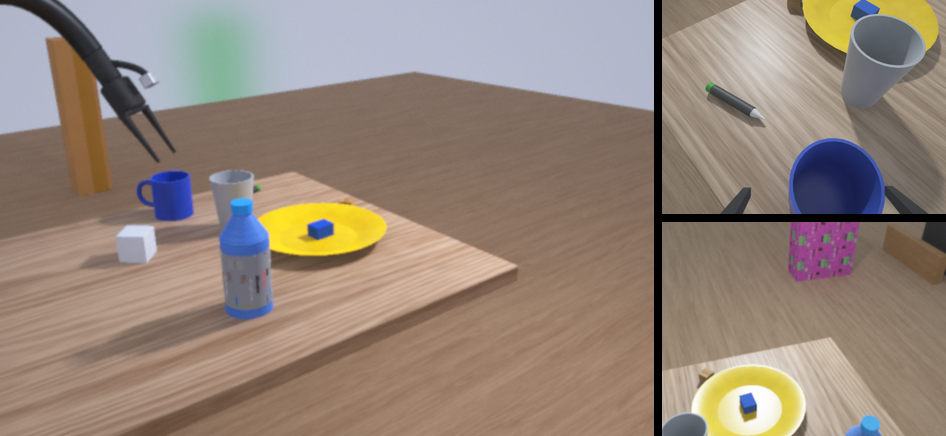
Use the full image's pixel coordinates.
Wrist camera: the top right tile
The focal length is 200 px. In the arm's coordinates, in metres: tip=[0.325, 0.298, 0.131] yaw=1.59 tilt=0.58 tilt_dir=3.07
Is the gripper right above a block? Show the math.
Block: pixel (864, 9)
Going straight down, the gripper lands at: (804, 205)
Offset right in the image ≈ 0.106 m
Offset up in the image ≈ 0.310 m
Image right, in the arm's axes = (cos(yaw), sin(yaw)) = (cos(1.59), sin(1.59)) = (-0.019, 1.000)
Image up, in the arm's axes = (-sin(yaw), cos(yaw)) = (-1.000, -0.019)
Move = offset right * image right + offset up * image up = 0.106 * (-0.019, 1.000) + 0.310 * (-1.000, -0.019) = (-0.312, 0.100) m
Goal = tip + move = (0.325, 0.298) + (-0.312, 0.100) = (0.013, 0.398) m
Distance to move = sqrt((-0.312)^2 + 0.100^2) = 0.328 m
Lined up (within 0.02 m)? 0.328 >= 0.02, so no
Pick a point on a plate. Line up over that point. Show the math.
Plate: pixel (840, 22)
Going straight down, the gripper lands at: (804, 205)
Offset right in the image ≈ 0.069 m
Offset up in the image ≈ 0.303 m
Image right, in the arm's axes = (cos(yaw), sin(yaw)) = (cos(1.59), sin(1.59)) = (-0.019, 1.000)
Image up, in the arm's axes = (-sin(yaw), cos(yaw)) = (-1.000, -0.019)
Move = offset right * image right + offset up * image up = 0.069 * (-0.019, 1.000) + 0.303 * (-1.000, -0.019) = (-0.304, 0.063) m
Goal = tip + move = (0.325, 0.298) + (-0.304, 0.063) = (0.021, 0.361) m
Distance to move = sqrt((-0.304)^2 + 0.063^2) = 0.310 m
Lined up already (within 0.02 m)? 0.310 >= 0.02, so no
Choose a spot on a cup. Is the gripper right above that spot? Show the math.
Cup: pixel (882, 47)
Going straight down, the gripper lands at: (804, 205)
Offset right in the image ≈ 0.098 m
Offset up in the image ≈ 0.180 m
Image right, in the arm's axes = (cos(yaw), sin(yaw)) = (cos(1.59), sin(1.59)) = (-0.019, 1.000)
Image up, in the arm's axes = (-sin(yaw), cos(yaw)) = (-1.000, -0.019)
Move = offset right * image right + offset up * image up = 0.098 * (-0.019, 1.000) + 0.180 * (-1.000, -0.019) = (-0.182, 0.095) m
Goal = tip + move = (0.325, 0.298) + (-0.182, 0.095) = (0.143, 0.393) m
Distance to move = sqrt((-0.182)^2 + 0.095^2) = 0.205 m
Lined up (within 0.02 m)? 0.205 >= 0.02, so no
